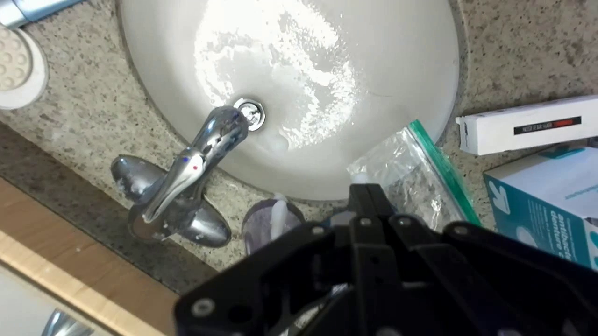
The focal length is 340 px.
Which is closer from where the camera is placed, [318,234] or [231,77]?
[318,234]

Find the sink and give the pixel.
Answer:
[402, 94]

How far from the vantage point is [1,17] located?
0.343 m

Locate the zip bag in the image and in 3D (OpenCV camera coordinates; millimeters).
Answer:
(416, 177), at (142, 11, 425)

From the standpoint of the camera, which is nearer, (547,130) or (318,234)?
(318,234)

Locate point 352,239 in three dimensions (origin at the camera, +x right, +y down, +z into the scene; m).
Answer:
(0.017, 0.024, 0.115)

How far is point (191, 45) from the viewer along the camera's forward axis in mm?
391

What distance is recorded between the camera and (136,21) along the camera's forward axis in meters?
0.378

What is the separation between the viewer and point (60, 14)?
14.35 inches

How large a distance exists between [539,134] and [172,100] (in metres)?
0.415

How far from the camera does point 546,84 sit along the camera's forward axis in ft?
1.331

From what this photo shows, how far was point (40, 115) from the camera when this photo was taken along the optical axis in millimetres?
385

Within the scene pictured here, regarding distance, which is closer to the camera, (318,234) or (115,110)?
(318,234)

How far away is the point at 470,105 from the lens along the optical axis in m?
0.406

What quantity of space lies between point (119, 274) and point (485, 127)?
39.8 cm

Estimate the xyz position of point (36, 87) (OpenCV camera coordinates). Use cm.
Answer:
(-29.0, -8.9, 37.5)

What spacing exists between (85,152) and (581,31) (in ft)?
1.930

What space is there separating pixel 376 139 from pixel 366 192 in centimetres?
27.2

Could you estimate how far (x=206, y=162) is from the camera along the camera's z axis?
0.292m
